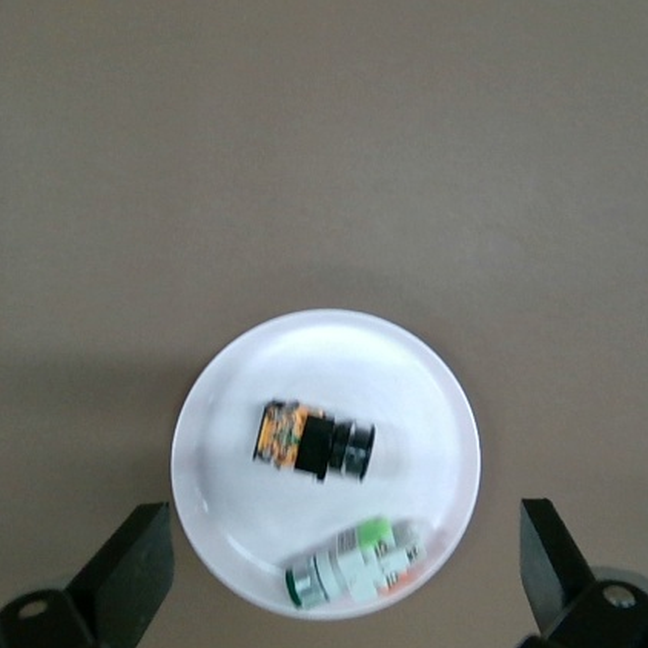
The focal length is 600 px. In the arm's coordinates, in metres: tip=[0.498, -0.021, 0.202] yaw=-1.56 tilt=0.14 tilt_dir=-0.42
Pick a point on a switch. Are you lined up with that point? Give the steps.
Switch: pixel (312, 443)
Going straight down, the gripper lands at: (345, 395)
Offset right in the image: about -0.018 m
Offset up in the image: about -0.023 m
Image right, in the arm's axes = (cos(yaw), sin(yaw)) = (cos(-1.56), sin(-1.56)) = (0.011, -1.000)
Image up, in the arm's axes = (-sin(yaw), cos(yaw)) = (1.000, 0.011)
Move = offset right * image right + offset up * image up = -0.018 * (0.011, -1.000) + (-0.023) * (1.000, 0.011) = (-0.023, 0.018) m
Goal = tip + move = (0.498, -0.021) + (-0.023, 0.018) = (0.475, -0.003) m
Distance to move = sqrt((-0.023)^2 + 0.018^2) = 0.029 m
Lined up (within 0.02 m)? 0.029 >= 0.02, so no
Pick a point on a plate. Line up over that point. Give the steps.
Plate: pixel (220, 510)
Going straight down, the gripper lands at: (345, 395)
Offset right in the image: about -0.077 m
Offset up in the image: about -0.070 m
Image right, in the arm's axes = (cos(yaw), sin(yaw)) = (cos(-1.56), sin(-1.56)) = (0.011, -1.000)
Image up, in the arm's axes = (-sin(yaw), cos(yaw)) = (1.000, 0.011)
Move = offset right * image right + offset up * image up = -0.077 * (0.011, -1.000) + (-0.070) * (1.000, 0.011) = (-0.071, 0.076) m
Goal = tip + move = (0.498, -0.021) + (-0.071, 0.076) = (0.427, 0.055) m
Distance to move = sqrt((-0.071)^2 + 0.076^2) = 0.104 m
Lined up to begin with (within 0.02 m)? 0.104 >= 0.02, so no
